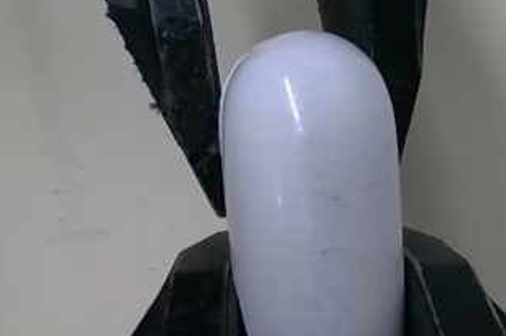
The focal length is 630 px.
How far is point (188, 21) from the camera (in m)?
0.087
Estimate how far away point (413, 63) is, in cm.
9.3
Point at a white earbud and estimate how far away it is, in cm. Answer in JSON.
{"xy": [307, 126], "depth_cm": 6.8}
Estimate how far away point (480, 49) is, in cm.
21.5
